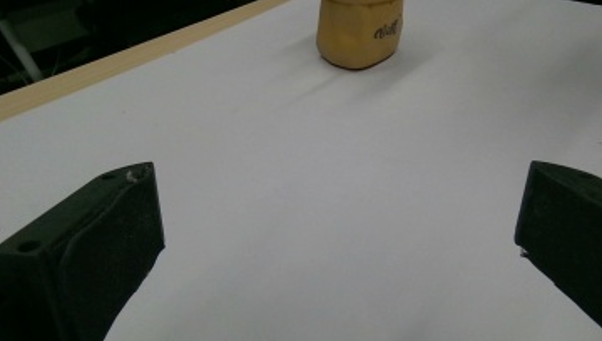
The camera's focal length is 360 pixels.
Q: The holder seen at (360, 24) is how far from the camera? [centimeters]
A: 30.9cm or so.
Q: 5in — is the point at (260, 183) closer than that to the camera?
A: no
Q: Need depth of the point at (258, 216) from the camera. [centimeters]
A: That's 21.7cm.
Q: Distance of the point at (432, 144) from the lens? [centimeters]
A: The depth is 25.6cm.
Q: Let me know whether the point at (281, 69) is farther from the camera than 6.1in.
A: yes
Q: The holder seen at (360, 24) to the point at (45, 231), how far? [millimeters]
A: roughly 296mm
